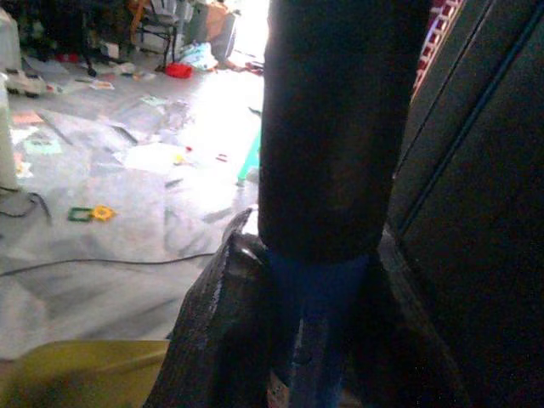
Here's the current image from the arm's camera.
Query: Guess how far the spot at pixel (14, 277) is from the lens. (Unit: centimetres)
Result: Approximately 93.7 centimeters.
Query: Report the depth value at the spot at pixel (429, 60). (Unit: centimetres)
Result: Approximately 55.5 centimeters.
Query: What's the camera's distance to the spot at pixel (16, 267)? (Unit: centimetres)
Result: Approximately 96.5 centimeters.
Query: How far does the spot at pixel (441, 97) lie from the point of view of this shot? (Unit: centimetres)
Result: Approximately 55.9 centimeters.
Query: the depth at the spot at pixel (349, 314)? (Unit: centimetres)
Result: Approximately 7.0 centimeters.
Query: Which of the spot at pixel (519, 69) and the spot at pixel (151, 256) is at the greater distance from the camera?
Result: The spot at pixel (151, 256).
